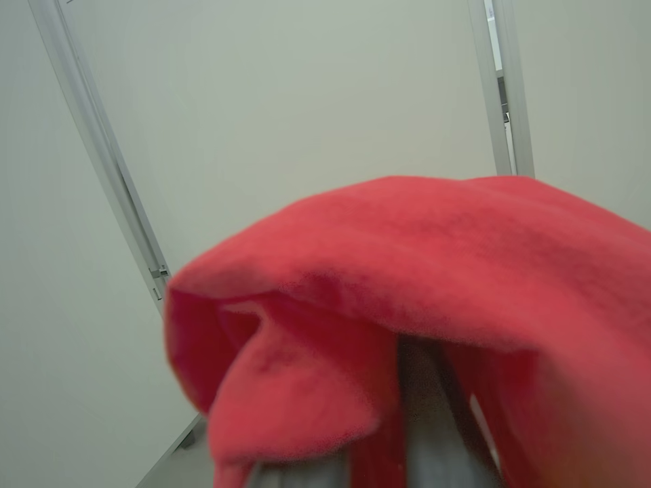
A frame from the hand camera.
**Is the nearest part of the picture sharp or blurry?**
Somewhat blurry

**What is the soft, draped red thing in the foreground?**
It is a piece of red cloth.

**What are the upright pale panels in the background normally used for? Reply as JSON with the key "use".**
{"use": "dividing up a space"}

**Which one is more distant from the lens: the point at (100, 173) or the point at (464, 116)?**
the point at (100, 173)

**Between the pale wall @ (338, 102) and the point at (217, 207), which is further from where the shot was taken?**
the point at (217, 207)

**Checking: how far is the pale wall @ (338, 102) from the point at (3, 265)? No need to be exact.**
73 centimeters

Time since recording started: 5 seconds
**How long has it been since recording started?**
5 seconds

